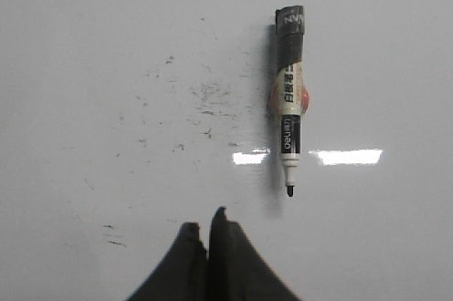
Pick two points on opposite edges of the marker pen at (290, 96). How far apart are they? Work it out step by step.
True span ~ 13.6 cm
Edges: (290, 6), (290, 196)
Apparent span = 196 - 6 = 190 px
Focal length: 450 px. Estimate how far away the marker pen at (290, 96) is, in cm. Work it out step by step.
Distance = focal length * true span / apparent span = 450 * 13.6 / 190 = 32.2 cm
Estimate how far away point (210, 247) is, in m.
0.118
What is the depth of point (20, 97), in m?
0.342
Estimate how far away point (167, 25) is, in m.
0.348
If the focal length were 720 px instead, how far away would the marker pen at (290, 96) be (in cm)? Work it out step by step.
Distance = focal length * true span / apparent span = 720 * 13.6 / 190 = 51.5 cm
